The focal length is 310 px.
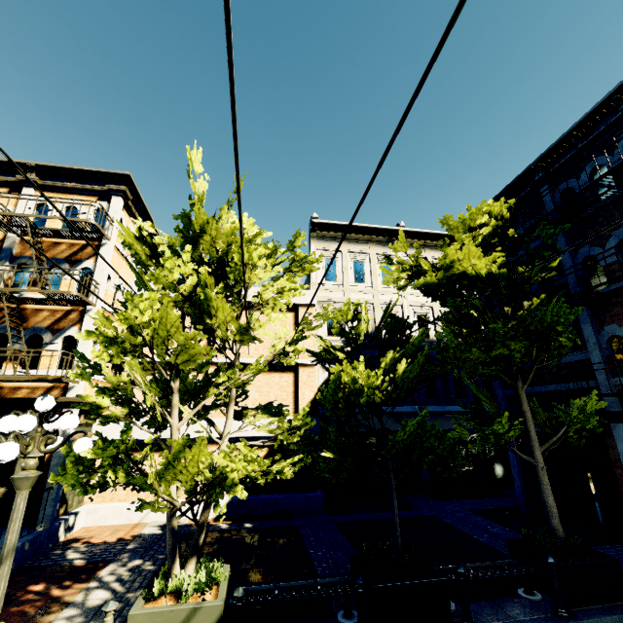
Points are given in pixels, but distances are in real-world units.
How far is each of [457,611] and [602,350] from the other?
7.93 meters

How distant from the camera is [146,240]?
6.06 meters

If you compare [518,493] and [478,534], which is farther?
[518,493]

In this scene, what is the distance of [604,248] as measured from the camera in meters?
9.10

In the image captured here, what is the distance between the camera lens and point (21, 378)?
852 centimetres

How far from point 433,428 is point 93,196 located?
14.0m

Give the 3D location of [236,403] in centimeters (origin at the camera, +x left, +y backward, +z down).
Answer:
(177, -733, 216)

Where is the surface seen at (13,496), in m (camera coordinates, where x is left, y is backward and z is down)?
(8.50, -8.88, 5.28)

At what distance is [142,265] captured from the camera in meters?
6.58

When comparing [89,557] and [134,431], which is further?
[134,431]

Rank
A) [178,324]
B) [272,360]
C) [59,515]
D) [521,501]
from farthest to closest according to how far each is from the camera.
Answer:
1. [521,501]
2. [59,515]
3. [272,360]
4. [178,324]

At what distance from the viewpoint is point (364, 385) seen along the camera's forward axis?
569cm

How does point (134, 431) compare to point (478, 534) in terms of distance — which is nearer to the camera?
point (478, 534)

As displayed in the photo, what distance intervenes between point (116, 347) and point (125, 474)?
207 centimetres

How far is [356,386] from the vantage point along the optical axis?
6.44 m

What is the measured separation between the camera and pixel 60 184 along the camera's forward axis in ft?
38.6

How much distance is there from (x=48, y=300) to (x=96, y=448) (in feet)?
29.3

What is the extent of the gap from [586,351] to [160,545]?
44.7 feet

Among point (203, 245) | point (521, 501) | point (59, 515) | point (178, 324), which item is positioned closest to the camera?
point (178, 324)

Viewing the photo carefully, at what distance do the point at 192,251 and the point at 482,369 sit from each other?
6696mm

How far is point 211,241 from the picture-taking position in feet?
20.2

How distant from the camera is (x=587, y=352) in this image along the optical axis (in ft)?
30.9

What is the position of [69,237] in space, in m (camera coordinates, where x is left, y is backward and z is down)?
(8.83, -11.38, -2.72)
